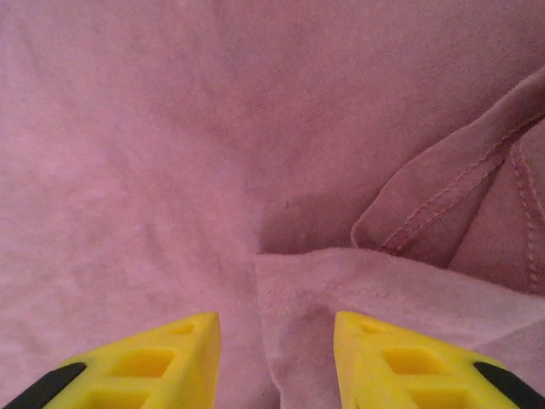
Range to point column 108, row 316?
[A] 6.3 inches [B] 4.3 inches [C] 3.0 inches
[A]
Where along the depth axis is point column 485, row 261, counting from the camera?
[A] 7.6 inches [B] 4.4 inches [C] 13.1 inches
[B]
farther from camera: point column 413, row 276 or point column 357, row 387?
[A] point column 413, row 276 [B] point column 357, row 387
[A]
